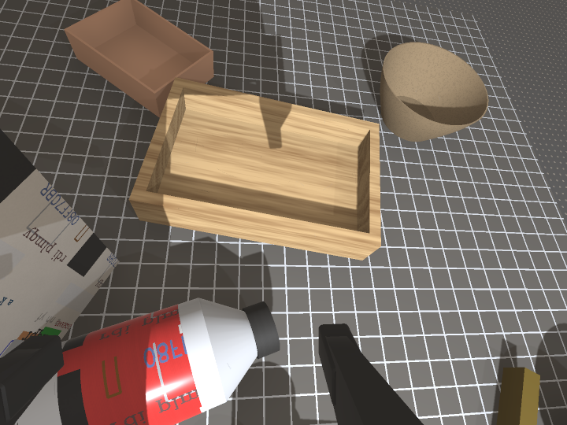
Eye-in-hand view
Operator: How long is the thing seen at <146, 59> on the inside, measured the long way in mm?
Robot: approx. 94 millimetres
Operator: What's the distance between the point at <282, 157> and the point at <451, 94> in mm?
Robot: approx. 191 millimetres
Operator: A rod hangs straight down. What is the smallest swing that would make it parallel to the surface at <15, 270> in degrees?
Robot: approx. 0°
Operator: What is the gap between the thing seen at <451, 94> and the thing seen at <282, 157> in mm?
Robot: approx. 21 millimetres
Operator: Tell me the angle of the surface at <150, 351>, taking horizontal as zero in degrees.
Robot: approx. 14°
